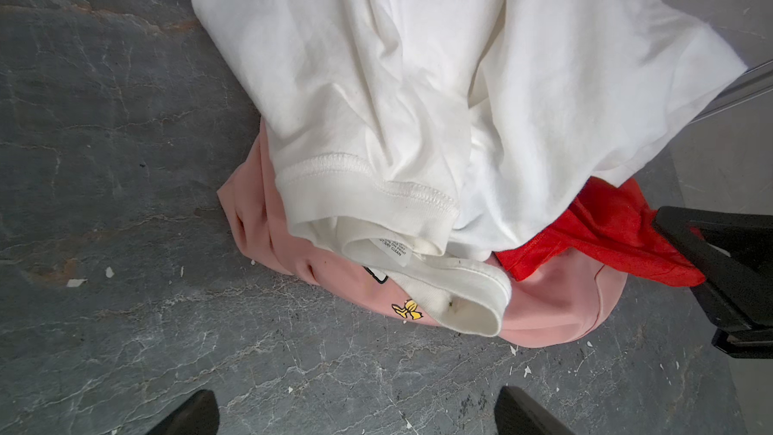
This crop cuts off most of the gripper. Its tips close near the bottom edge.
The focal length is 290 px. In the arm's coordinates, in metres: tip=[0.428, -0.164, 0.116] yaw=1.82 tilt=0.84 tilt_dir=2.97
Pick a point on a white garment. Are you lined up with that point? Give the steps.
White garment: at (354, 75)
Going straight down, the gripper lands at: (287, 377)
Offset right in the image ≈ 0.007 m
Offset up in the image ≈ 0.146 m
Image right, in the arm's axes = (cos(yaw), sin(yaw)) = (cos(1.82), sin(1.82)) = (-0.247, 0.969)
Image up, in the arm's axes = (-sin(yaw), cos(yaw)) = (-0.969, -0.247)
Move = offset right × image right + offset up × image up = 0.007 × (-0.247, 0.969) + 0.146 × (-0.969, -0.247) = (-0.143, -0.029) m
Goal = tip + move = (0.428, -0.164) + (-0.143, -0.029) = (0.285, -0.193) m
Distance to move = √((-0.143)² + (-0.029)²) = 0.146 m
Lined up (within 0.02 m)? 0.146 ≥ 0.02, so no
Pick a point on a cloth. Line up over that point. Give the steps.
Cloth: at (604, 226)
Going straight down, the gripper lands at: (287, 377)
Offset right in the image ≈ 0.216 m
Offset up in the image ≈ 0.098 m
Image right, in the arm's axes = (cos(yaw), sin(yaw)) = (cos(1.82), sin(1.82)) = (-0.247, 0.969)
Image up, in the arm's axes = (-sin(yaw), cos(yaw)) = (-0.969, -0.247)
Move = offset right × image right + offset up × image up = 0.216 × (-0.247, 0.969) + 0.098 × (-0.969, -0.247) = (-0.148, 0.185) m
Goal = tip + move = (0.428, -0.164) + (-0.148, 0.185) = (0.280, 0.021) m
Distance to move = √((-0.148)² + 0.185²) = 0.237 m
Lined up already (within 0.02 m)? 0.237 ≥ 0.02, so no
